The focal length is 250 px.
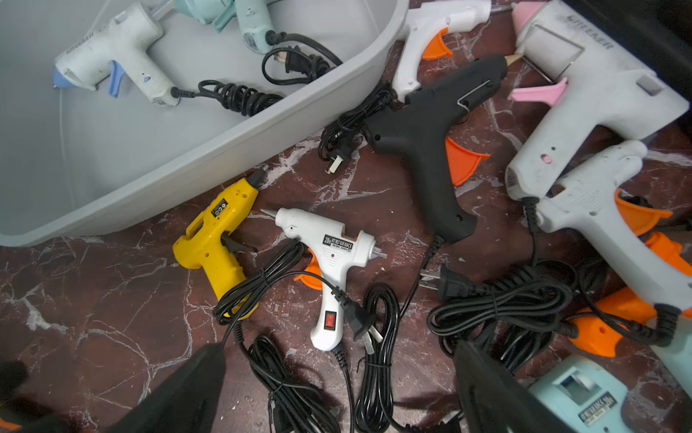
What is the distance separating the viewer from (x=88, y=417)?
269mm

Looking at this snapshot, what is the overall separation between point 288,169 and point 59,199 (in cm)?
28.7

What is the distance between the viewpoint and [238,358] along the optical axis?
0.258m

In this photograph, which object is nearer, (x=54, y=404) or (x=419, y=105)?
(x=419, y=105)

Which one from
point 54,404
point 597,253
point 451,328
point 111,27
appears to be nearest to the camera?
point 451,328

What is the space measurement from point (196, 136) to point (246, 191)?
0.383 ft

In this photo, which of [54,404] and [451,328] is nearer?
[451,328]

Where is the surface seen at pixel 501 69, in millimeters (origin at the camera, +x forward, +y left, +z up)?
(246, -150, 133)

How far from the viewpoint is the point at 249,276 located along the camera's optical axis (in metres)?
0.273

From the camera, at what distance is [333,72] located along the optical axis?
0.198 m

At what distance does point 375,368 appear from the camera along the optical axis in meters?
0.224

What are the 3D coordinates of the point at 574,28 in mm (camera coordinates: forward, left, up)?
(227, -202, 155)

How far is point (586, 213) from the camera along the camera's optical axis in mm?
208

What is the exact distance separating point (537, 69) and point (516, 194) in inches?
5.42

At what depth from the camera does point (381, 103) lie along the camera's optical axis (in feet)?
0.881

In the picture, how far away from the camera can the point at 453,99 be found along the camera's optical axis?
0.788 feet

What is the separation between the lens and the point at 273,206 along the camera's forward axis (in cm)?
28.4

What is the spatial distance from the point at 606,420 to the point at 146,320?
0.428 m

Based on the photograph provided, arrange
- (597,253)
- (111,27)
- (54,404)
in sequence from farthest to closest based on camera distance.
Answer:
(111,27)
(54,404)
(597,253)

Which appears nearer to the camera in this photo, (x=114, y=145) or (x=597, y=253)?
(x=597, y=253)

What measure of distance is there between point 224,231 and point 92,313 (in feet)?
0.652

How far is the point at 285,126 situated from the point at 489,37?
248 mm

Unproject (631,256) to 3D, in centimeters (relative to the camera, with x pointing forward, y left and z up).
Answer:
(18.5, -20.2, -2.7)
